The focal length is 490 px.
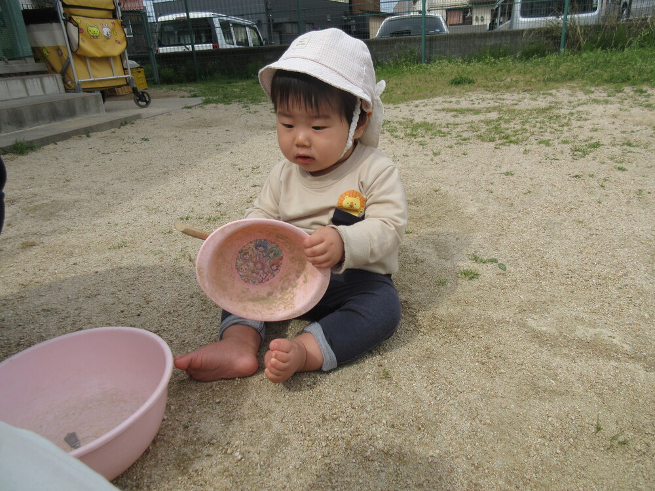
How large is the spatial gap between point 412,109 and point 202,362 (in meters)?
5.00

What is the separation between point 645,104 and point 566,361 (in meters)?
4.26

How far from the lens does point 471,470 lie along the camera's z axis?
3.64ft

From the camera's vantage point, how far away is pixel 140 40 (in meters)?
11.8

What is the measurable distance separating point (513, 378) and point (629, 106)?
4.33 m

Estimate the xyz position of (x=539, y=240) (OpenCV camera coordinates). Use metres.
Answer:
(0.97, -0.02, 2.25)

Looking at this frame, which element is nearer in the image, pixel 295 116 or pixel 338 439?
pixel 338 439

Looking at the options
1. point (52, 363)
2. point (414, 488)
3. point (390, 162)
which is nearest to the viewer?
point (414, 488)

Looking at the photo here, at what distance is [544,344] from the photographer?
1.54m

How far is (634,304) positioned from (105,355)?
5.75 feet

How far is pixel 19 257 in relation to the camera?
2.32 meters

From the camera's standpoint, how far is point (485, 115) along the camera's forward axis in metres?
5.07

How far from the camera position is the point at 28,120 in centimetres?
521

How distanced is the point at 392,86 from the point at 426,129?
11.3ft

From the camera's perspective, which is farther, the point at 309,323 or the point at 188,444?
the point at 309,323

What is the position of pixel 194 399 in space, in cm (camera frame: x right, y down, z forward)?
(-37, 43, 138)

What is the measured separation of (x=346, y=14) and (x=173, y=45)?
4176 millimetres

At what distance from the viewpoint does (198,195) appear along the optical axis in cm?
310

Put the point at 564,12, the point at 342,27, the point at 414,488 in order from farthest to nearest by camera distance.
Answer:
the point at 342,27
the point at 564,12
the point at 414,488

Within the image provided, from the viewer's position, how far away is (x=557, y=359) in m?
1.47

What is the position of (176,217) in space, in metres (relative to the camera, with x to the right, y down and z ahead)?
(-0.84, -0.16, 2.75)

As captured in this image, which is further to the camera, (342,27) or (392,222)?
(342,27)

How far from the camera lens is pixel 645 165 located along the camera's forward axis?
3.10 meters
